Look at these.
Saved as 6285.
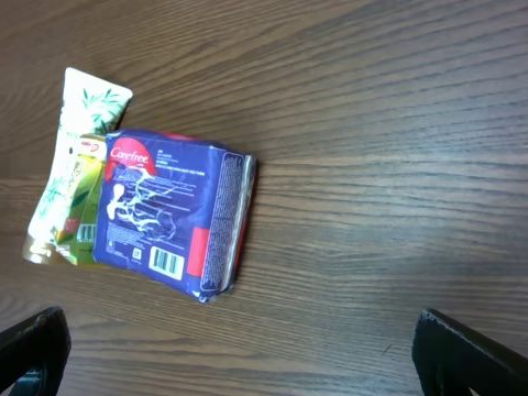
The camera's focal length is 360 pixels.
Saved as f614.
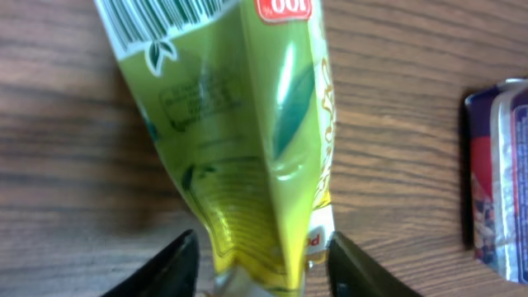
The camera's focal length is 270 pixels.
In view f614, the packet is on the right.
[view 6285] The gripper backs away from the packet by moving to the right.
